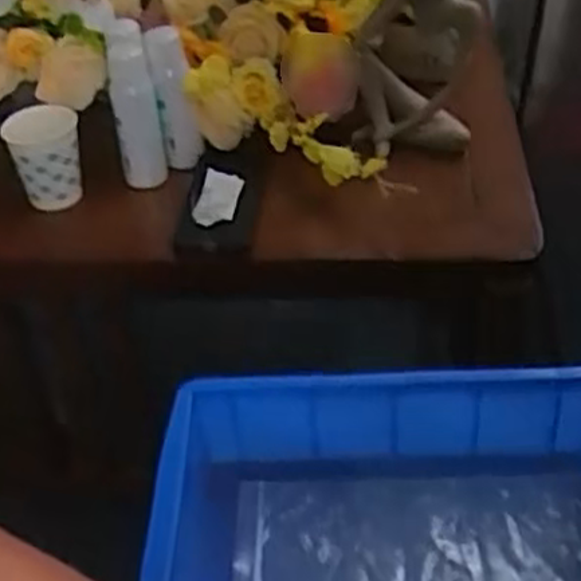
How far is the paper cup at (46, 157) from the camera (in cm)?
93.2
